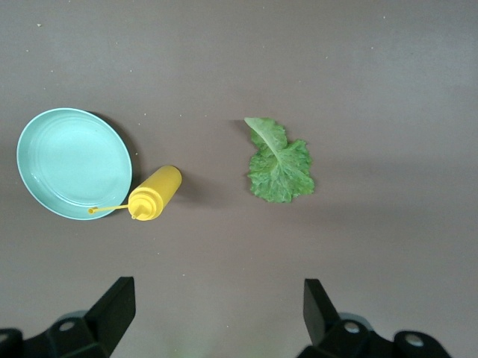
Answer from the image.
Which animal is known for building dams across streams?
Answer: The beaver
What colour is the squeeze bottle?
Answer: The squeeze bottle is yellow.
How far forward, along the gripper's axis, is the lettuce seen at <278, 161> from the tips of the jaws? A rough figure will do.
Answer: In the gripper's forward direction, the gap from the tips to the lettuce seen at <278, 161> measures 34 centimetres.
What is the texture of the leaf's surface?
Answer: Wrinkled and veined
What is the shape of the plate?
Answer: Round
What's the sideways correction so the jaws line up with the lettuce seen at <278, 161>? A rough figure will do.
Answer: Taken left-right from the claw, the lettuce seen at <278, 161> is located 8 centimetres to the right.
